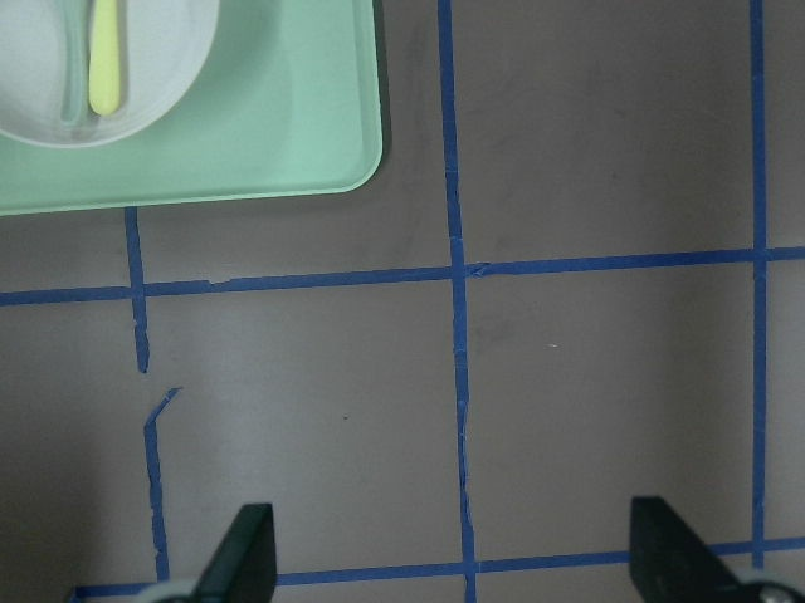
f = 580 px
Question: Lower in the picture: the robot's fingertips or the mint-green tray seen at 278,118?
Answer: the robot's fingertips

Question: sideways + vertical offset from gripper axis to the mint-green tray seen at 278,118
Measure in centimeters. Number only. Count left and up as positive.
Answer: 11, 17

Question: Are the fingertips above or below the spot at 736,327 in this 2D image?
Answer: below

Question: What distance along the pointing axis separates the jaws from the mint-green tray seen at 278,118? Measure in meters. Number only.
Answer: 0.29

